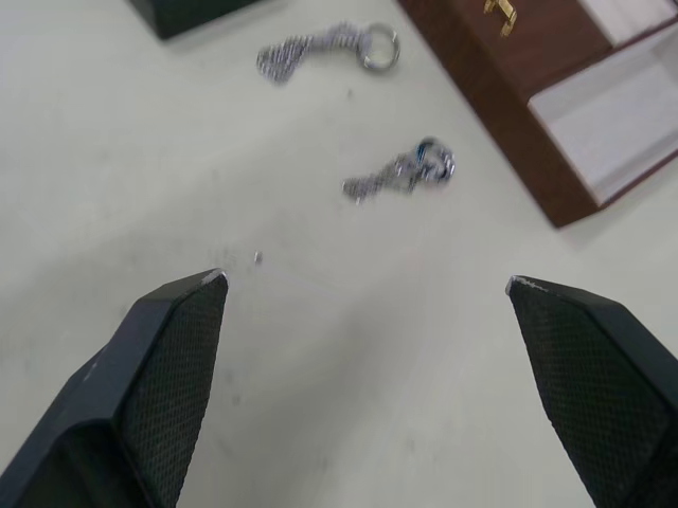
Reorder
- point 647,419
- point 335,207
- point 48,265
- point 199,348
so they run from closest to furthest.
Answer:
point 647,419, point 199,348, point 48,265, point 335,207

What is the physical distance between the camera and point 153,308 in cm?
7.2

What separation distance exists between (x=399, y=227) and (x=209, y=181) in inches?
3.29

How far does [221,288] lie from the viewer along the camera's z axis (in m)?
0.098

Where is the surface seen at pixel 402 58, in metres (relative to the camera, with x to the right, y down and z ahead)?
(0.033, -0.100, 0.211)

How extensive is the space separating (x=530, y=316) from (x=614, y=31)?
21.5 cm

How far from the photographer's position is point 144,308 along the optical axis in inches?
2.84

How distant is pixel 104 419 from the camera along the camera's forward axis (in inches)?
2.12

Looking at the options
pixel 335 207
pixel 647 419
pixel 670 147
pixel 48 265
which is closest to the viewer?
pixel 647 419

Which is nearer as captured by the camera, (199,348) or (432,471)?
(199,348)

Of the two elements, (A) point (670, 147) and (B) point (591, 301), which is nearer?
(B) point (591, 301)

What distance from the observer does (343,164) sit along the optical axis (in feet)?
0.612

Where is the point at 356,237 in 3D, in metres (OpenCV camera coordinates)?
(0.008, -0.007, 0.178)

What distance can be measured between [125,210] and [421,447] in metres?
0.145

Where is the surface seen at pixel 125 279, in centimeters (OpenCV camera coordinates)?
(-7.7, 1.0, 15.0)

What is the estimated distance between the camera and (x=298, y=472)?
144 mm

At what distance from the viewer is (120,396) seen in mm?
56

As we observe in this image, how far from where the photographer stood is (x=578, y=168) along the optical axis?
201 mm

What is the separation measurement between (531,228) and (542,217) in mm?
10

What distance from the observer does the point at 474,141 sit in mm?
210

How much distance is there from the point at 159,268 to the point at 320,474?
0.313 feet

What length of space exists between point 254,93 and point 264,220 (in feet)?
0.199

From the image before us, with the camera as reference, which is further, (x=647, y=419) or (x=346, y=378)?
(x=346, y=378)
